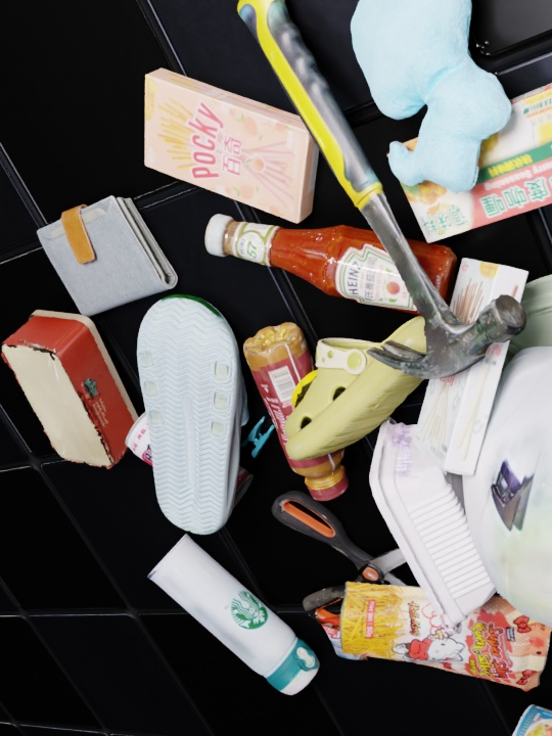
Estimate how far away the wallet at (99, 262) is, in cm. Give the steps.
Edges: (77, 207), (133, 301)
Actual span across the view ≈ 10.7 cm
Span in pixels = √((133 − 77)² + (301 − 207)²) = 109 px
Focal length ≈ 940 px
Depth = focal length × actual span ÷ span in pixels = 940 × 10.7 ÷ 109 = 92.3 cm
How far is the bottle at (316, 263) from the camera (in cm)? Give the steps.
Edges: (205, 232), (451, 285)
Actual span across the view ≈ 20.5 cm
Span in pixels = √((451 − 205)² + (285 − 232)²) = 252 px
Depth = focal length × actual span ÷ span in pixels = 940 × 20.5 ÷ 252 = 76.5 cm
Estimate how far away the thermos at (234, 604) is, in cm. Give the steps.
Edges: (166, 553), (308, 683)
Actual span across the view ≈ 22.7 cm
Span in pixels = √((308 − 166)² + (683 − 553)²) = 193 px
Depth = focal length × actual span ÷ span in pixels = 940 × 22.7 ÷ 193 = 110.6 cm
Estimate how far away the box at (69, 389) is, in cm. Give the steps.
Edges: (33, 312), (117, 463)
Actual span across the view ≈ 18.4 cm
Span in pixels = √((117 − 33)² + (463 − 312)²) = 173 px
Depth = focal length × actual span ÷ span in pixels = 940 × 18.4 ÷ 173 = 100.0 cm
